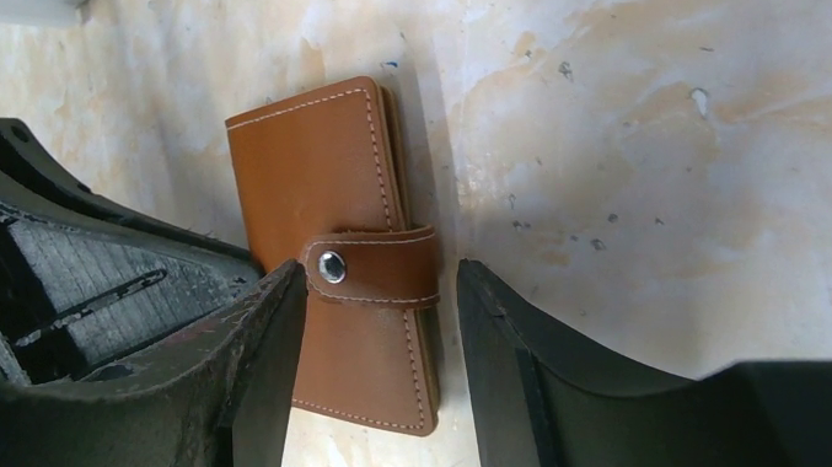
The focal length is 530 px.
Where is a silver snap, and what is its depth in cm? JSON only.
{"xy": [331, 263], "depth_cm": 16.1}
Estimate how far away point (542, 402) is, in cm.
7.1
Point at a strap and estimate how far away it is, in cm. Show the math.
Position in the image: (388, 266)
Endpoints: (369, 233), (374, 305)
Size in the image = sqrt((374 - 369)**2 + (305 - 233)**2) = 72 px
Physical size ~ 2.2 cm
Depth = focal length * physical size / size in the image = 530 * 2.2 / 72 = 16.2 cm
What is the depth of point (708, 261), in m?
0.115
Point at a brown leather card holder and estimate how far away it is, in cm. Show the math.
Position in the image: (316, 144)
Endpoints: (302, 95), (395, 430)
Size in the image = sqrt((395 - 302)**2 + (430 - 95)**2) = 348 px
Physical size ~ 10.9 cm
Depth = focal length * physical size / size in the image = 530 * 10.9 / 348 = 16.6 cm
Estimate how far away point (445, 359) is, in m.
0.164
